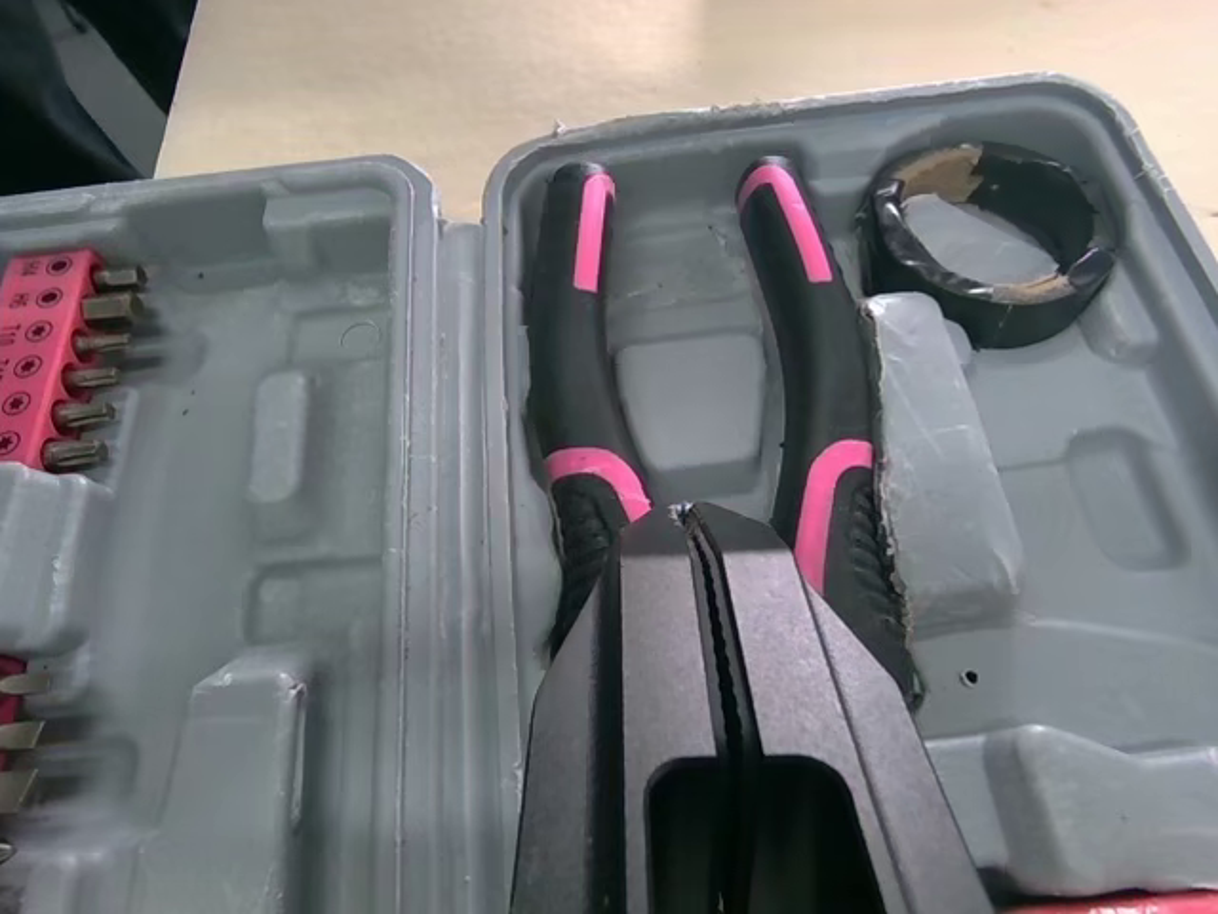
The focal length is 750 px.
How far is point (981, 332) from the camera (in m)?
0.132
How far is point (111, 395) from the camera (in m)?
0.141
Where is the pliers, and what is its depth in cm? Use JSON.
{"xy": [826, 518], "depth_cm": 10.8}
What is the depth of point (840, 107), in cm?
14.2
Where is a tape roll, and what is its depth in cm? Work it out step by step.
Pixel: (1009, 181)
Edges: (875, 184), (1095, 293)
Apparent span = √((1095 - 875)² + (293 - 184)²) = 246 px
Actual span ≈ 4.4 cm
Distance from the camera = focal length · actual span / apparent span = 750 · 4.4 / 246 = 13.4 cm
